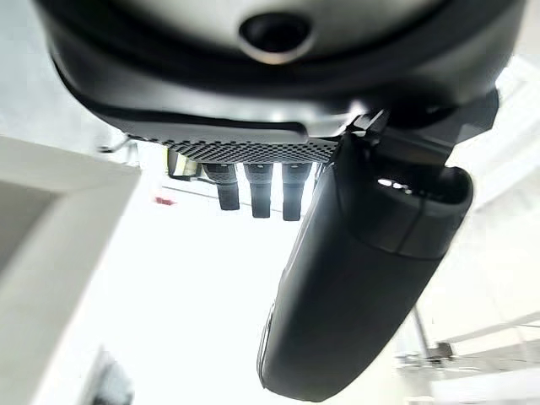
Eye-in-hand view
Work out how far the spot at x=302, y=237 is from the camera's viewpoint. ~7.3 centimetres.
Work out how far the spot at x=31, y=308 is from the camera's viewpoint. ~14.1 centimetres.
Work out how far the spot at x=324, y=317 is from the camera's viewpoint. ~7.1 centimetres.
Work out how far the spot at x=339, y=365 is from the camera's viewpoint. ~7.9 centimetres.
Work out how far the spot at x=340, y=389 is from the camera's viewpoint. ~8.6 centimetres.
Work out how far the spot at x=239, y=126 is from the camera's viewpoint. ~6.4 centimetres.
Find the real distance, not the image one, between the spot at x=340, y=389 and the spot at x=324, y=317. ~3.5 centimetres.
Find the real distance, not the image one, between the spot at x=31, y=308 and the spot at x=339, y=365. ~17.0 centimetres.
